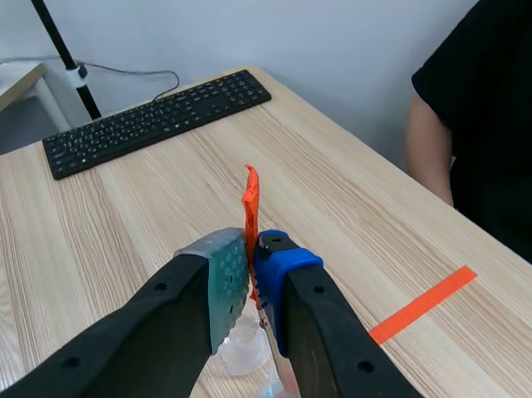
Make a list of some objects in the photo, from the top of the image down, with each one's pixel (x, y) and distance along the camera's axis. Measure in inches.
black keyboard: [85, 147], 26.8 in
clear plastic cup: [246, 348], 17.1 in

